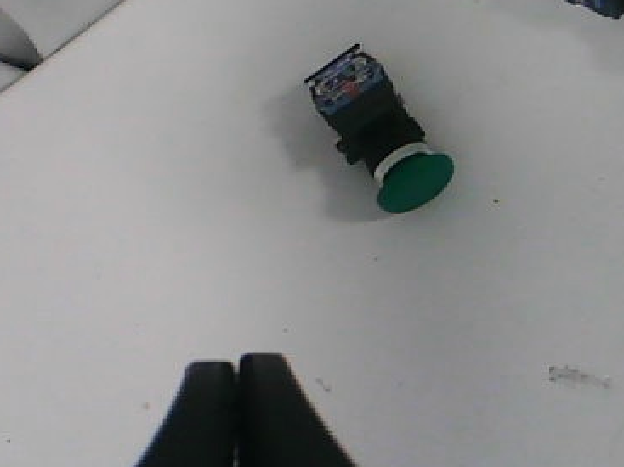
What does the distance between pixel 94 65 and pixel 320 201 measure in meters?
0.164

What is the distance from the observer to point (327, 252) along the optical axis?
1.332 ft

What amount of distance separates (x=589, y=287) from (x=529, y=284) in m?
0.024

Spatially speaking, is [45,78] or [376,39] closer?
[376,39]

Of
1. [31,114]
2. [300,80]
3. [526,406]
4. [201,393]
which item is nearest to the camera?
[201,393]

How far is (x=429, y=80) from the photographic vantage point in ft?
1.339

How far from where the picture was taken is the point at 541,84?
39.0cm

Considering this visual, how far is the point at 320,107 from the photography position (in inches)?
15.52

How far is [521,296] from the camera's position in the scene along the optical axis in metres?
0.375

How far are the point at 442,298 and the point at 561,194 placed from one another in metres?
0.070

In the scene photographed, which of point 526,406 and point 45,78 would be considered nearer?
point 526,406

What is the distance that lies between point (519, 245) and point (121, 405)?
0.686 ft

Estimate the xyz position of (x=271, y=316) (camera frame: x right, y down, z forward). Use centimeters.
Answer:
(-2.0, 4.0, 40.9)

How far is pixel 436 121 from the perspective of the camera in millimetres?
403

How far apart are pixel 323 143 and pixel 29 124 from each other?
0.597 feet

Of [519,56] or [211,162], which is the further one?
[211,162]

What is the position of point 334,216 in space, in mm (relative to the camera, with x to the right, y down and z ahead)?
(11, -8, 409)

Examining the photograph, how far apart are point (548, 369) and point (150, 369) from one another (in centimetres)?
18.9

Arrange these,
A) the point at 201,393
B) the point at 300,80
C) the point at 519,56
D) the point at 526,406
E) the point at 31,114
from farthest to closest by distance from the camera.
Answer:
the point at 31,114 > the point at 300,80 > the point at 519,56 > the point at 526,406 > the point at 201,393

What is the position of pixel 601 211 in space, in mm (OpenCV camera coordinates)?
(125, -10, 372)

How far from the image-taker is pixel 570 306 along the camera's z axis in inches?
14.48

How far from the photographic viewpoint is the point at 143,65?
461 mm

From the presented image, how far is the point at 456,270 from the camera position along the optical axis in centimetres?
38.6
